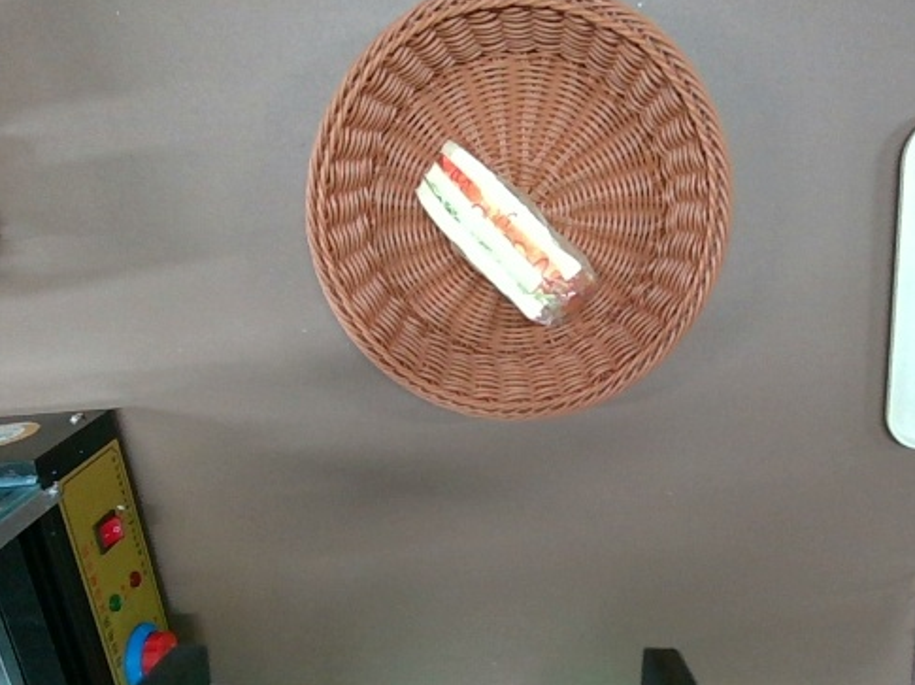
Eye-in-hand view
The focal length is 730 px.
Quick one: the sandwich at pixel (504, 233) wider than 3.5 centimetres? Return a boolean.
true
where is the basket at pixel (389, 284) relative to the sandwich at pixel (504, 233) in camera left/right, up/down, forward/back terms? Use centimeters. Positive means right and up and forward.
-8.6, -1.4, +9.4
